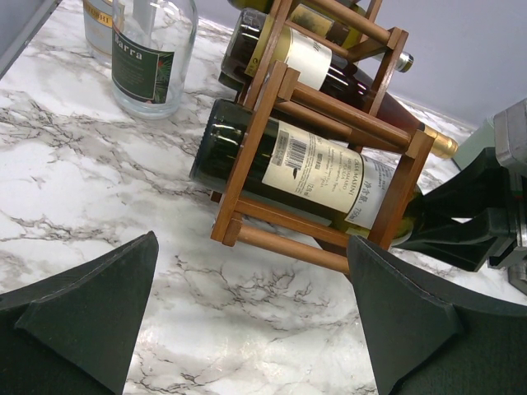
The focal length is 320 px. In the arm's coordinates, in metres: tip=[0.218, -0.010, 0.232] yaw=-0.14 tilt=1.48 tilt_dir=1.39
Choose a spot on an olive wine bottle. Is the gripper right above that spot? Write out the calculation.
Olive wine bottle: at (300, 170)
Spot straight below the gripper: (175, 337)
Gap right in the image ≈ 0.054 m
Gap up in the image ≈ 0.091 m
Image right, in the arm's axes = (cos(yaw), sin(yaw)) = (cos(-0.14), sin(-0.14)) = (0.990, -0.140)
Image up, in the arm's axes = (-sin(yaw), cos(yaw)) = (0.140, 0.990)
Move = gap right · image right + gap up · image up = 0.054 · (0.990, -0.140) + 0.091 · (0.140, 0.990) = (0.066, 0.083) m
Goal = tip + move = (0.218, -0.010) + (0.066, 0.083) = (0.284, 0.073) m
Length of the move = √(0.066² + 0.083²) = 0.106 m
Lined up (within 0.02 m)? 0.106 ≥ 0.02, so no
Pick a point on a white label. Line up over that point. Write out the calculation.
White label: at (308, 57)
Spot straight below the gripper: (175, 337)
Gap right in the image ≈ 0.070 m
Gap up in the image ≈ 0.245 m
Image right, in the arm's axes = (cos(yaw), sin(yaw)) = (cos(-0.14), sin(-0.14)) = (0.990, -0.140)
Image up, in the arm's axes = (-sin(yaw), cos(yaw)) = (0.140, 0.990)
Move = gap right · image right + gap up · image up = 0.070 · (0.990, -0.140) + 0.245 · (0.140, 0.990) = (0.104, 0.233) m
Goal = tip + move = (0.218, -0.010) + (0.104, 0.233) = (0.322, 0.223) m
Length of the move = √(0.104² + 0.233²) = 0.255 m
Already lined up (within 0.02 m)? 0.255 ≥ 0.02, so no
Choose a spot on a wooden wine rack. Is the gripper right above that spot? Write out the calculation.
Wooden wine rack: at (275, 88)
Spot straight below the gripper: (175, 337)
Gap right in the image ≈ 0.010 m
Gap up in the image ≈ 0.106 m
Image right, in the arm's axes = (cos(yaw), sin(yaw)) = (cos(-0.14), sin(-0.14)) = (0.990, -0.140)
Image up, in the arm's axes = (-sin(yaw), cos(yaw)) = (0.140, 0.990)
Move = gap right · image right + gap up · image up = 0.010 · (0.990, -0.140) + 0.106 · (0.140, 0.990) = (0.025, 0.104) m
Goal = tip + move = (0.218, -0.010) + (0.025, 0.104) = (0.243, 0.094) m
Length of the move = √(0.025² + 0.104²) = 0.107 m
Lined up (within 0.02 m)? 0.107 ≥ 0.02, so no
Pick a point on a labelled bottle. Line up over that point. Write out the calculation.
Labelled bottle: at (308, 16)
Spot straight below the gripper: (175, 337)
Gap right in the image ≈ 0.092 m
Gap up in the image ≈ 0.381 m
Image right, in the arm's axes = (cos(yaw), sin(yaw)) = (cos(-0.14), sin(-0.14)) = (0.990, -0.140)
Image up, in the arm's axes = (-sin(yaw), cos(yaw)) = (0.140, 0.990)
Move = gap right · image right + gap up · image up = 0.092 · (0.990, -0.140) + 0.381 · (0.140, 0.990) = (0.144, 0.364) m
Goal = tip + move = (0.218, -0.010) + (0.144, 0.364) = (0.362, 0.354) m
Length of the move = √(0.144² + 0.364²) = 0.391 m
Already lined up (within 0.02 m)? 0.391 ≥ 0.02, so no
